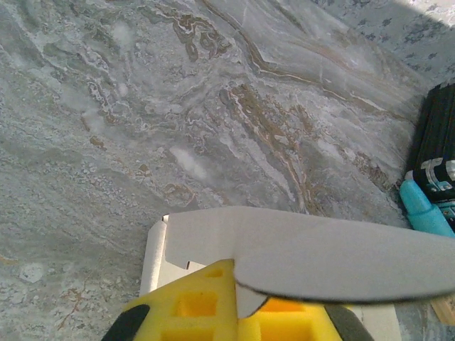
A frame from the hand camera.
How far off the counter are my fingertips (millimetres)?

103

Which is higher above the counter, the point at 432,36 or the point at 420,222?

point at 432,36

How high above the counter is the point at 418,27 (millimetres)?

35

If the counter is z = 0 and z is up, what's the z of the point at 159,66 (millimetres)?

0

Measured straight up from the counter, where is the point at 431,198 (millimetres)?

23

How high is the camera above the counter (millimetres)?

190

